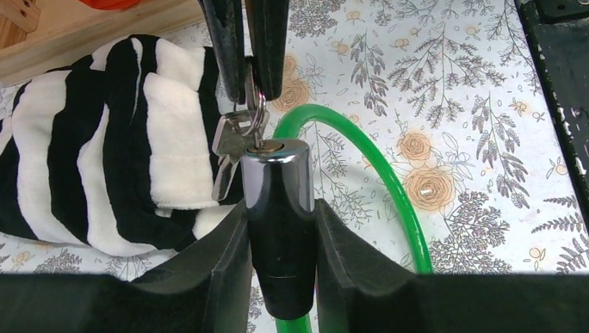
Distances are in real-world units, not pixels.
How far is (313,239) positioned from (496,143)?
0.27m

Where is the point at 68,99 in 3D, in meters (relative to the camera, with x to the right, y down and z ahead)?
(-0.257, -0.076, 0.413)

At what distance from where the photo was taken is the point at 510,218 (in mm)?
296

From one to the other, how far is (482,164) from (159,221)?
284 mm

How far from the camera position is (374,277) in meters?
0.07

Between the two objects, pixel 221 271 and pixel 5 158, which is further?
pixel 5 158

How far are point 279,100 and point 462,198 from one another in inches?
8.10

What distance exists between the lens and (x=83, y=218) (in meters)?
0.35

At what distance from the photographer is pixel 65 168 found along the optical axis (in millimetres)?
363

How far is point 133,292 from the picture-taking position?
0.04 m

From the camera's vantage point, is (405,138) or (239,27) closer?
(239,27)

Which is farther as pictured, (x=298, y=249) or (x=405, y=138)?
(x=405, y=138)

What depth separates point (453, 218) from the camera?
0.31 meters

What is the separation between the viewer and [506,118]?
326 millimetres

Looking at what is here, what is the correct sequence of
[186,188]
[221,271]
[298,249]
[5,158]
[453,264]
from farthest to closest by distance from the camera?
[5,158] → [186,188] → [453,264] → [298,249] → [221,271]

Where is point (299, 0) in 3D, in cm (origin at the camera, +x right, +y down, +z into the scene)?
(0.5, -20.4, 44.8)

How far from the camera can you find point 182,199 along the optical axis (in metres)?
0.33

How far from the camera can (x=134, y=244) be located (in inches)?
13.58

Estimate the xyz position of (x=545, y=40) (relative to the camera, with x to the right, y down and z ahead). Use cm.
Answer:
(23.4, -11.7, 34.2)

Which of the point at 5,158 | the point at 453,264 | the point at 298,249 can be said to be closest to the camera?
the point at 298,249

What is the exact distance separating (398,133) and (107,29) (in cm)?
39.0

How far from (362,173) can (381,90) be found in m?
0.09

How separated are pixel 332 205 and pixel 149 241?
0.554ft
